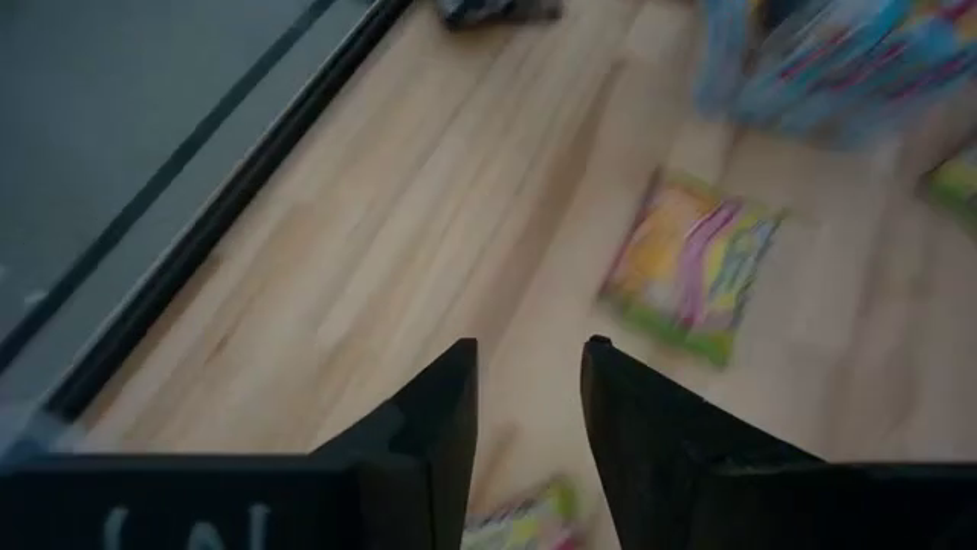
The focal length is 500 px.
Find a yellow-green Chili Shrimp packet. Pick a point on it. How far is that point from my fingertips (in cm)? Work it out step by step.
Where the fingertips would meet: at (537, 366), depth ≈ 11.0 cm
Yellow-green Chili Shrimp packet: at (680, 277), depth ≈ 37.3 cm
Ahead = object depth − fingertip depth = 37.3 − 11.0 = 26.3 cm
Right of the fingertips ≈ 13.2 cm
Down from the fingertips ≈ -2.1 cm
Distance = √(ahead² + right² + down²) = √(26.3² + 13.2² + (-2.1)²) = 29.5 cm
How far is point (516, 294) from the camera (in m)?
0.41
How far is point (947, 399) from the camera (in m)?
0.37
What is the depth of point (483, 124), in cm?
48.2
